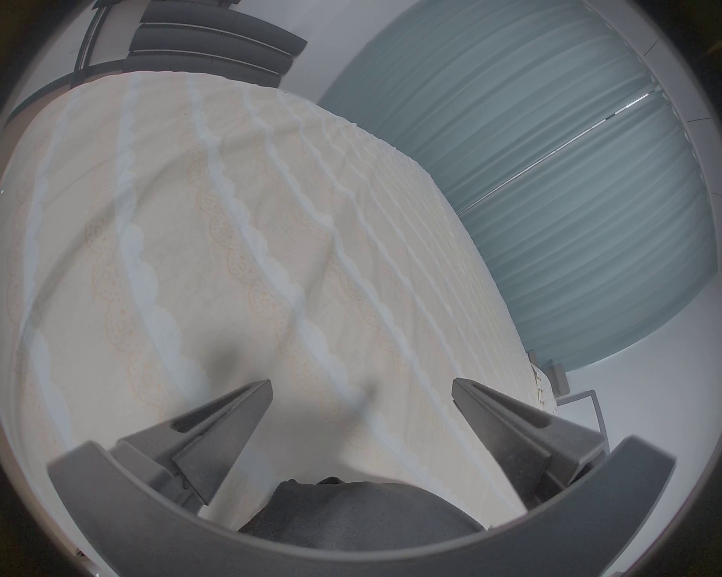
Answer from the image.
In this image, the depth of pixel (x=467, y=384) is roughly 8cm.
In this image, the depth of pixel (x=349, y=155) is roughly 32cm.
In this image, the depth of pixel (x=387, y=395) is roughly 15cm.
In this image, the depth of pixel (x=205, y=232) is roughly 11cm.
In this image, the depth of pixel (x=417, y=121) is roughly 115cm.
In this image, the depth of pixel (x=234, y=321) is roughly 10cm.
